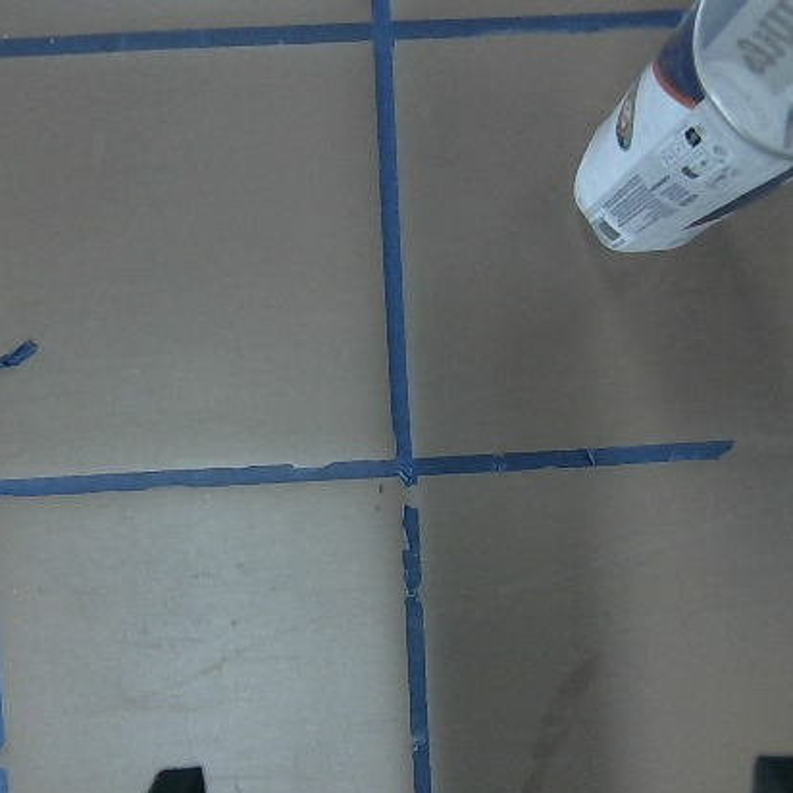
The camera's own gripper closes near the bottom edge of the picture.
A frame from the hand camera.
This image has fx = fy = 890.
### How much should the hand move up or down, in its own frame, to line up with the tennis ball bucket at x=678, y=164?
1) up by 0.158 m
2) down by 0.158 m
1

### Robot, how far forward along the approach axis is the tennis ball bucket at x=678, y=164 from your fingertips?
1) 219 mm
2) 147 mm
1

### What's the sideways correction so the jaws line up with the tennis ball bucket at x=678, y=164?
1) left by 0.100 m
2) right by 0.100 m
2

